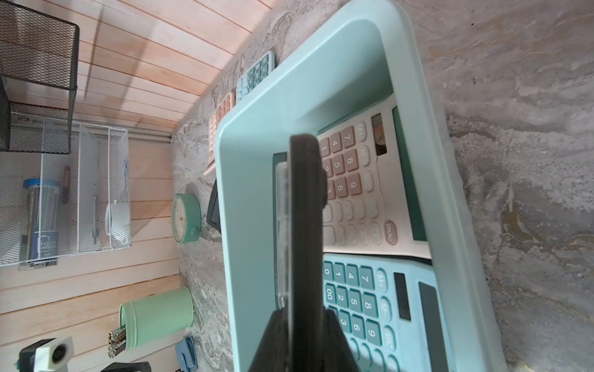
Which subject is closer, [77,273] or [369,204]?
[369,204]

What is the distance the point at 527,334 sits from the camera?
0.646 ft

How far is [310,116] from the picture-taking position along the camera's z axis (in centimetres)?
25.1

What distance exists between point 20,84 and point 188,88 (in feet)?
1.106

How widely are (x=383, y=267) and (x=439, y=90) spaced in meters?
0.170

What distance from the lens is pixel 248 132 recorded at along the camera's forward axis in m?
0.272

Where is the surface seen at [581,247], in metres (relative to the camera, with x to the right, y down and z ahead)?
(0.204, 0.041, 0.173)

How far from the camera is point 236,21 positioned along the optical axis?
19.54 inches

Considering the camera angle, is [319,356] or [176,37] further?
[176,37]

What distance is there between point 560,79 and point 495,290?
0.538 feet

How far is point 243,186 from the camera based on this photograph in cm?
27.8

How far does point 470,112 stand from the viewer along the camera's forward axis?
222mm

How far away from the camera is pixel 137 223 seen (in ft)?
2.664

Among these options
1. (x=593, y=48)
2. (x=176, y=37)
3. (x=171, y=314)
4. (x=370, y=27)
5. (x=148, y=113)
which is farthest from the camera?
(x=148, y=113)

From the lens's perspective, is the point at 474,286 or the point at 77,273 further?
the point at 77,273

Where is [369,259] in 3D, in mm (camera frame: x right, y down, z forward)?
(65, 61, 222)

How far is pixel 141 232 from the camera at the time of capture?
815mm

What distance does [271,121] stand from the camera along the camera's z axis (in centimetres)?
25.5

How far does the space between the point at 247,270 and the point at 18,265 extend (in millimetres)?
742

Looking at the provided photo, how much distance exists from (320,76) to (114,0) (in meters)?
0.469

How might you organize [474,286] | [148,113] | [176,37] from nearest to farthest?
[474,286] < [176,37] < [148,113]

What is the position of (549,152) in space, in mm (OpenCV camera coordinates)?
(194, -24, 184)

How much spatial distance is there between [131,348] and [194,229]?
288 mm
